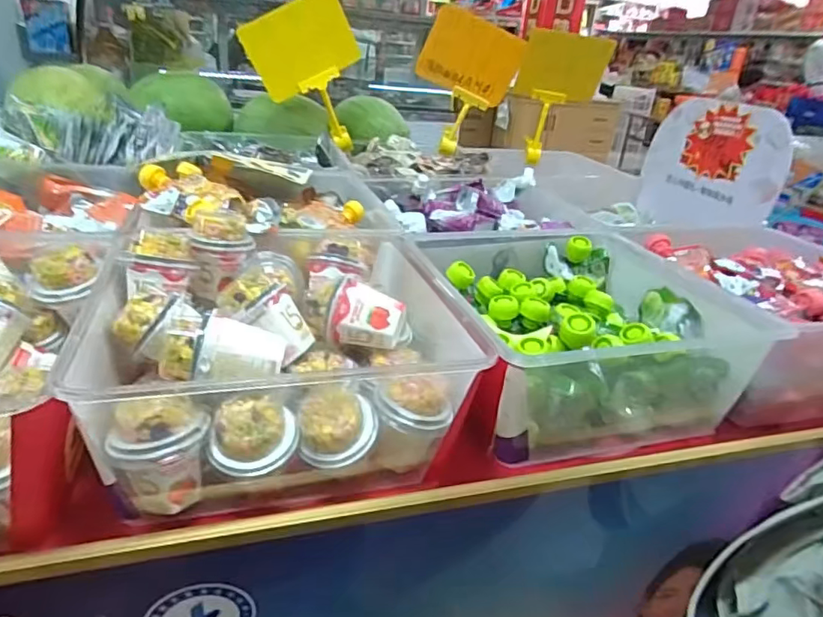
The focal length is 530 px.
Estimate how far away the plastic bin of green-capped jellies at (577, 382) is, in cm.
60.8
